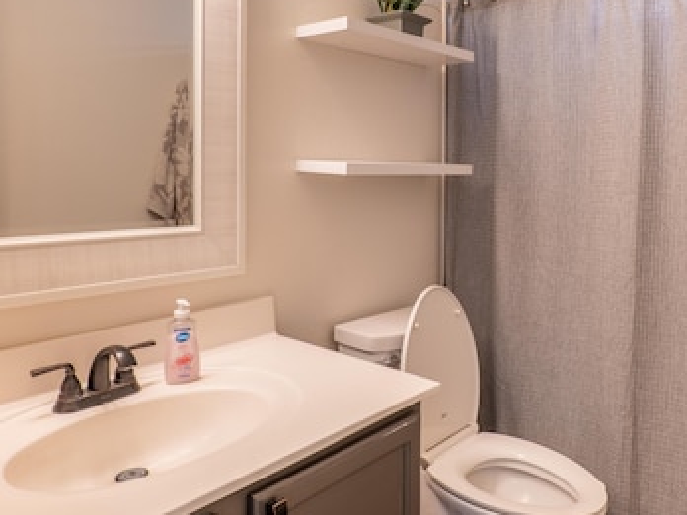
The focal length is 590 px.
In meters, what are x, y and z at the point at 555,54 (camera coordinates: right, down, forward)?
(0.71, -0.68, 1.84)

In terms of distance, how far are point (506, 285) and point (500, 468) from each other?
24.0 inches

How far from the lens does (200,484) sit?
2.96 feet

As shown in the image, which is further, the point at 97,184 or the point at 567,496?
the point at 567,496

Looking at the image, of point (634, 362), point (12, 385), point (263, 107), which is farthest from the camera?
point (634, 362)

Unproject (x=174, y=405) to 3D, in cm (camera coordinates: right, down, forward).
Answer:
(-33, 29, 126)

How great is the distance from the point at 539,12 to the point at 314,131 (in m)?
0.90

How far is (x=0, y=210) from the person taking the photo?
1.15 metres

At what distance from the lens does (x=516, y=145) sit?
1971mm

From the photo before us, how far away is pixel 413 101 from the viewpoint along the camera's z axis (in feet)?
6.42

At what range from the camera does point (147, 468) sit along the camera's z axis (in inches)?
48.2

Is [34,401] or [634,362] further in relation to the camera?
[634,362]

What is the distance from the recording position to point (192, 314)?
56.4 inches

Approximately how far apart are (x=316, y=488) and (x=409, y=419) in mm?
259

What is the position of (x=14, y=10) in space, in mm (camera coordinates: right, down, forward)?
(-603, -462, 1128)

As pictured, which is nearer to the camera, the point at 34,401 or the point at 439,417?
the point at 34,401

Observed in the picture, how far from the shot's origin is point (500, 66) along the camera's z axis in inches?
77.7

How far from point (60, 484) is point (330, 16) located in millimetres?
1266

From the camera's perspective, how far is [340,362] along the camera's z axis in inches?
54.5

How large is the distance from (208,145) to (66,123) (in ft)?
0.97

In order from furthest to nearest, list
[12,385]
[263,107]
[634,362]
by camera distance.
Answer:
[634,362] → [263,107] → [12,385]

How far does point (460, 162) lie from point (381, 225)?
0.44 metres

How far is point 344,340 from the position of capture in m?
1.72
